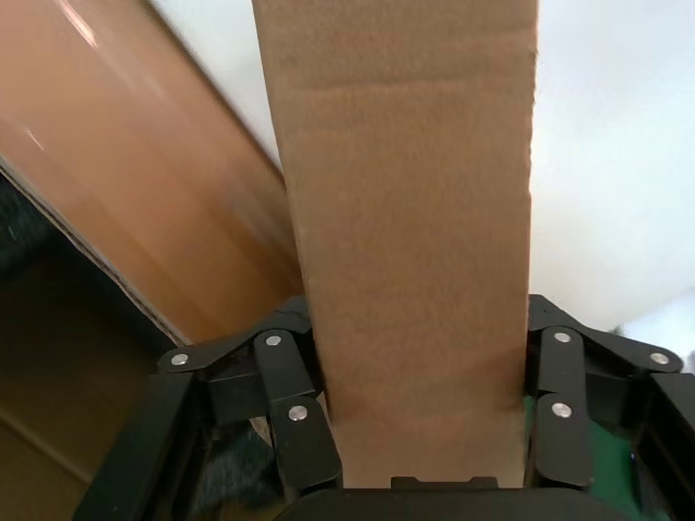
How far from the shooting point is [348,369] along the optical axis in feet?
0.396

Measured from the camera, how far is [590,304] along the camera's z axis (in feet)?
1.386

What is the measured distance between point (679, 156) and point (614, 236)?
0.252 ft

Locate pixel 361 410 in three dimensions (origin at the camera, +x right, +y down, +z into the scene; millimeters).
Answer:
(4, 40, 125)

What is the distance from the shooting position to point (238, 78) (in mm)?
315

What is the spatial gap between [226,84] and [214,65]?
0.042 feet

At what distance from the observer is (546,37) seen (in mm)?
307

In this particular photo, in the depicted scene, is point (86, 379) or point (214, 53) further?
point (86, 379)

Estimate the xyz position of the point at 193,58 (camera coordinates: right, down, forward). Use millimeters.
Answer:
(-98, -130, 310)

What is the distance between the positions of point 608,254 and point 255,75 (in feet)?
1.045

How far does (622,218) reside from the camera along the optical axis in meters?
0.376

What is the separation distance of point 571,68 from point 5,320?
1.504ft

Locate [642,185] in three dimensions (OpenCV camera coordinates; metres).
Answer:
(0.235, -0.060, 0.360)

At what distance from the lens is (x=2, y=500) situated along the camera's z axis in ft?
1.173

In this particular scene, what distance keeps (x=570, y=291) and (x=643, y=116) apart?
0.159 m

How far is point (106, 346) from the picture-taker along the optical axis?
456mm

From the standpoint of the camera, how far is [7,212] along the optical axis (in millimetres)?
277

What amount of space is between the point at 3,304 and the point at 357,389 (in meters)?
0.371

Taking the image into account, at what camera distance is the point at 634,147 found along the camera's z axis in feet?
1.128
